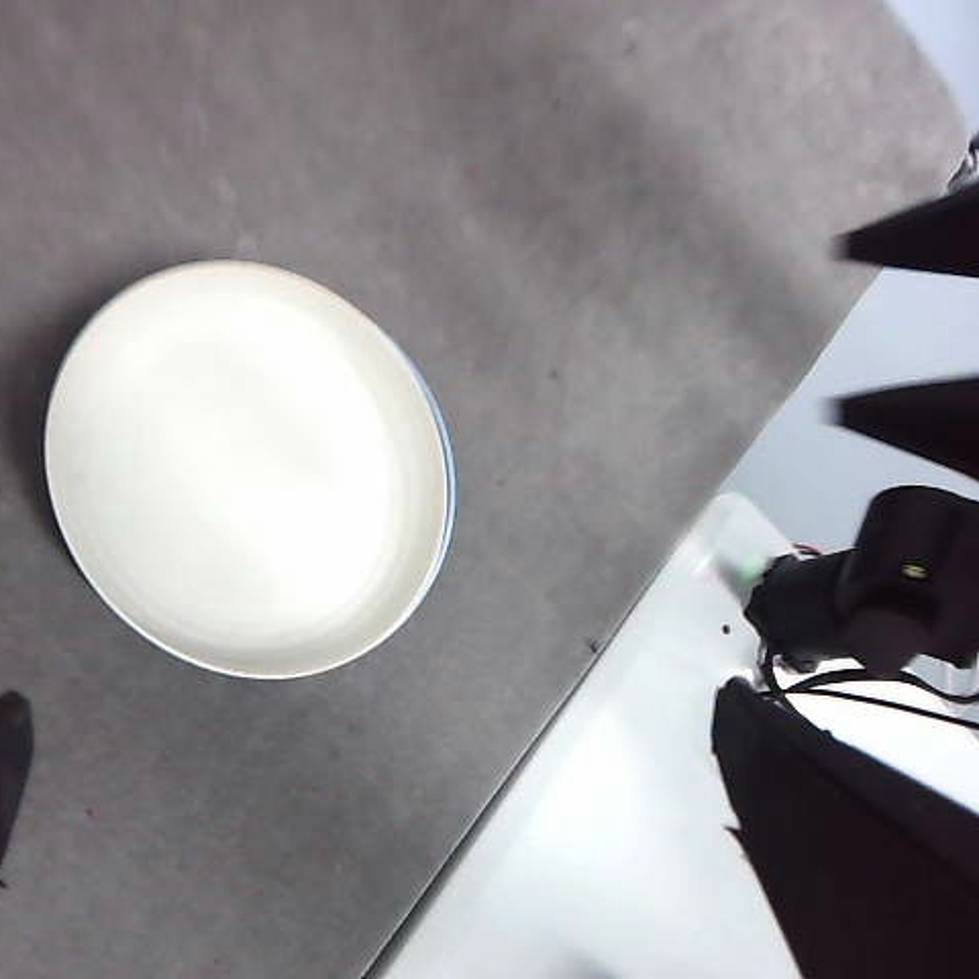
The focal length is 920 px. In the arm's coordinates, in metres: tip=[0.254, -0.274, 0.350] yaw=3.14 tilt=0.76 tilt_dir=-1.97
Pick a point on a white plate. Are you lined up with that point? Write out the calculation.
White plate: at (243, 466)
Going straight down, the gripper lands at: (131, 783)
Offset right in the picture ≈ 0.042 m
Offset up in the picture ≈ 0.151 m
Picture right, in the arm's axes = (cos(yaw), sin(yaw)) = (cos(3.14), sin(3.14)) = (-1.000, 0.002)
Picture up, in the arm's axes = (-sin(yaw), cos(yaw)) = (-0.002, -1.000)
Move = offset right × picture right + offset up × picture up = 0.042 × (-1.000, 0.002) + 0.151 × (-0.002, -1.000) = (-0.042, -0.151) m
New position = tip + move = (0.254, -0.274) + (-0.042, -0.151) = (0.212, -0.425) m
Distance to move = √((-0.042)² + (-0.151)²) = 0.157 m
Lined up (within 0.02 m)? 0.157 ≥ 0.02, so no
